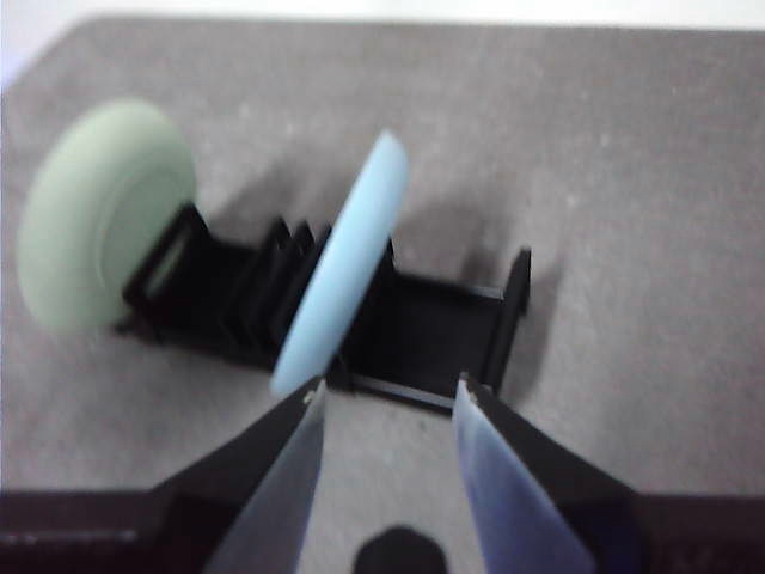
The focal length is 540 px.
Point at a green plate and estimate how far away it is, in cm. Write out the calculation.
Location: (103, 227)
Opposite edges: (37, 321), (159, 110)
Span in pixels = √((159 − 37)² + (321 − 110)²) = 244 px
Real span ≈ 18.2 cm
Distance = focal length × real span ÷ span in pixels = 540 × 18.2 ÷ 244 = 40.3 cm
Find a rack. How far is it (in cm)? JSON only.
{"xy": [417, 329], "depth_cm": 45.2}
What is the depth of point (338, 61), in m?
0.692
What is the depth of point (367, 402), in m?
0.430
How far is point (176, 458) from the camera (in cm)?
43.1
